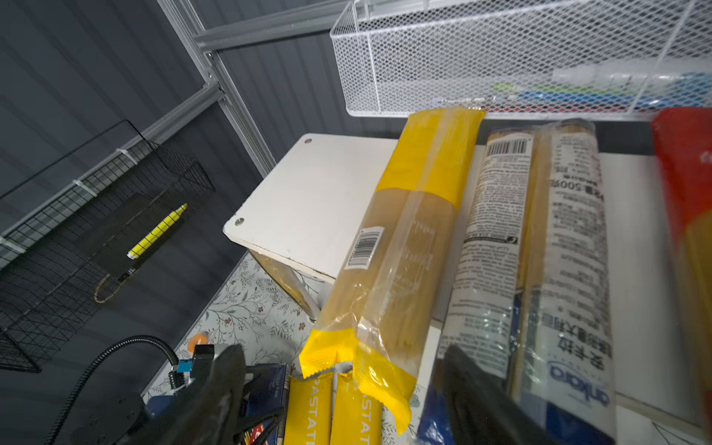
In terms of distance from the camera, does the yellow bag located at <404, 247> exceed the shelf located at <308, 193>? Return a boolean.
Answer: False
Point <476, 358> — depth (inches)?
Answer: ~5.4 in
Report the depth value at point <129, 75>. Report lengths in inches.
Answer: ~19.7 in
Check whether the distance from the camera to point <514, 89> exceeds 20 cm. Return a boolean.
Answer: True
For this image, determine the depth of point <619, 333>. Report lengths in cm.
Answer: ~14.9 cm
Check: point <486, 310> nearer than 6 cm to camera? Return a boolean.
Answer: False
